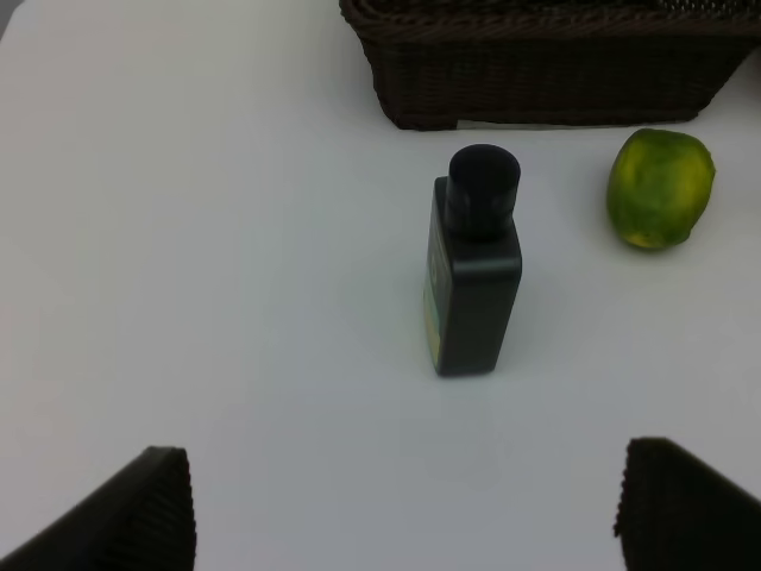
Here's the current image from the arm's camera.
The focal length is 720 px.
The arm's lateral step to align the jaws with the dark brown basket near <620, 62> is 151 mm to the right.
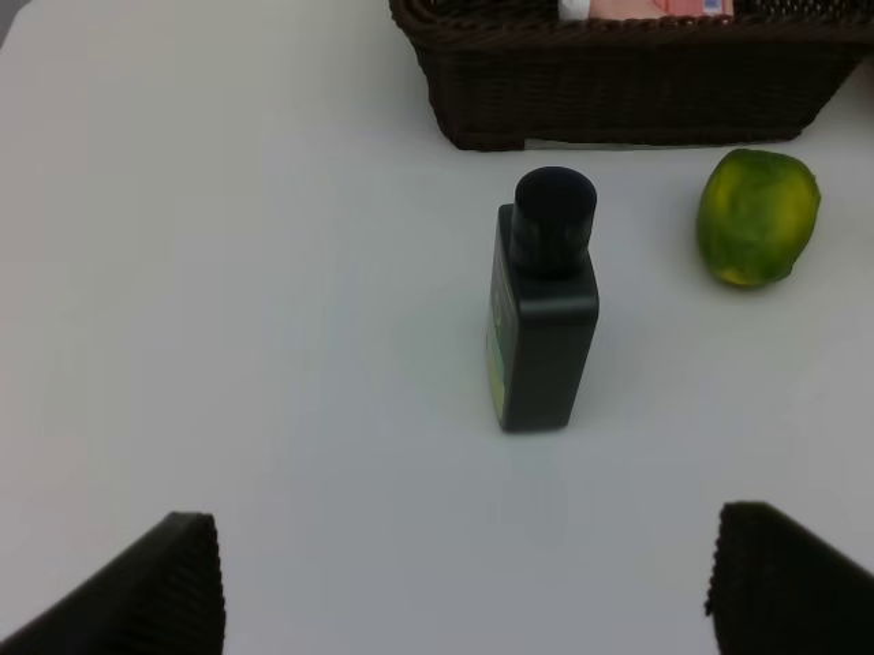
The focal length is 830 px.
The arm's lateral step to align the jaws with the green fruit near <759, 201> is 163 mm to the right.
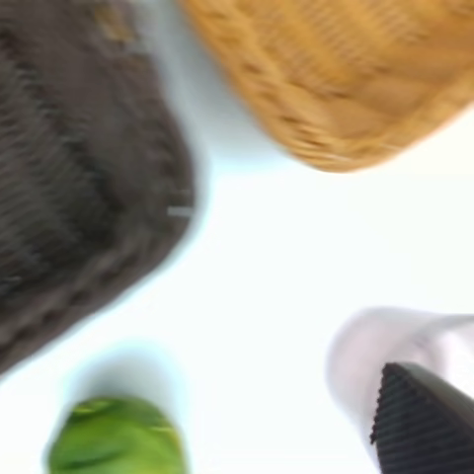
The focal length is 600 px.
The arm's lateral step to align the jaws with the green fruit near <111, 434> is 23 mm to the left.
